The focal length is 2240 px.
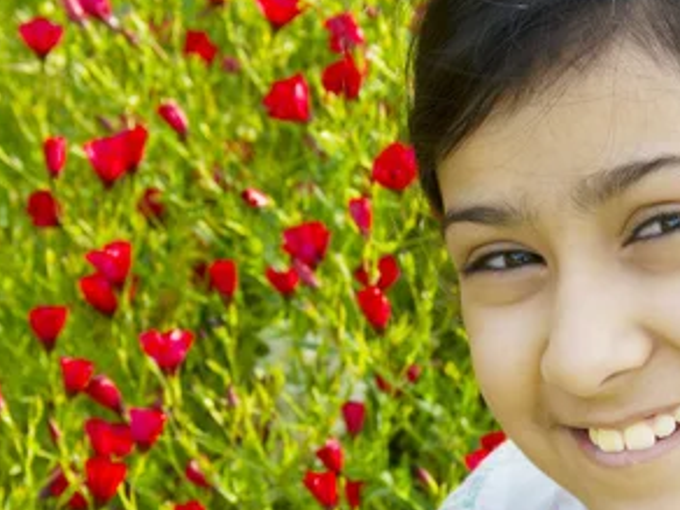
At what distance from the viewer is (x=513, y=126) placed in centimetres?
135

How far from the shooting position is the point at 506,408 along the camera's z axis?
54.8 inches

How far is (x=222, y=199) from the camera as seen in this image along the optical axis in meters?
2.51

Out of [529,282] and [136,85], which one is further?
[136,85]

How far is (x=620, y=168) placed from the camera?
51.3 inches

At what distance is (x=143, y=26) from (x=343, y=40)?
27 centimetres

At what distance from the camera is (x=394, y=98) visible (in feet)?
8.45

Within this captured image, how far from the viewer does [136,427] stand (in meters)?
2.08

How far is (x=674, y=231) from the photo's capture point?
1308 mm

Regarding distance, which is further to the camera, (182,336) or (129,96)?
(129,96)

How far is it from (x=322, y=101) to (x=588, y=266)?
4.22 feet

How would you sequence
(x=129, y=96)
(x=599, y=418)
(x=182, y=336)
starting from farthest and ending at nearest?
(x=129, y=96)
(x=182, y=336)
(x=599, y=418)

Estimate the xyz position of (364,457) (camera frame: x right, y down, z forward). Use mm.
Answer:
(25, 205, 2266)

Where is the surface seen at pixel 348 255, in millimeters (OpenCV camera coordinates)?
(9, 0, 2502)

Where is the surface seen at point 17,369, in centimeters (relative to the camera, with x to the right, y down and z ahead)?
(-36, 13, 250)

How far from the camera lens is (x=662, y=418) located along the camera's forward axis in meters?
1.32

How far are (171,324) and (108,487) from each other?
1.84 feet

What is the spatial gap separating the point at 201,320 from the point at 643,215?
1.48 m

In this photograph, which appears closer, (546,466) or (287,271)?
(546,466)

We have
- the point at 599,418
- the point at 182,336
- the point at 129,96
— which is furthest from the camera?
the point at 129,96

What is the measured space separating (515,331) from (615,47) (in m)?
0.19

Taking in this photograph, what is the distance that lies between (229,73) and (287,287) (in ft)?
2.11

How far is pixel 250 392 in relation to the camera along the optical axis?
8.49 feet
